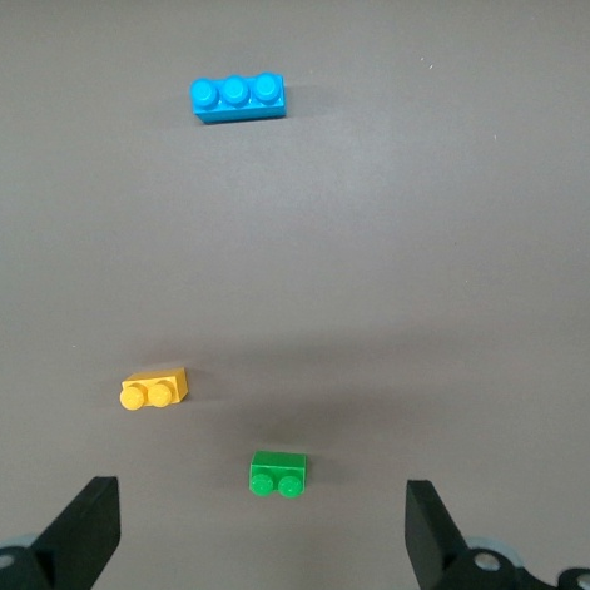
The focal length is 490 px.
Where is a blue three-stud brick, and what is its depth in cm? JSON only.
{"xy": [234, 99], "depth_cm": 48.3}
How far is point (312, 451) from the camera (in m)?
0.581
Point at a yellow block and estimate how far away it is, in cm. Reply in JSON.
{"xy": [159, 388], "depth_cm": 52.3}
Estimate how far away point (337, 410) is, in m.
0.572
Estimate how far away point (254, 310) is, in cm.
55.9
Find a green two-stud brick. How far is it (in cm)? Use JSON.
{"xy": [279, 472], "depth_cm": 54.5}
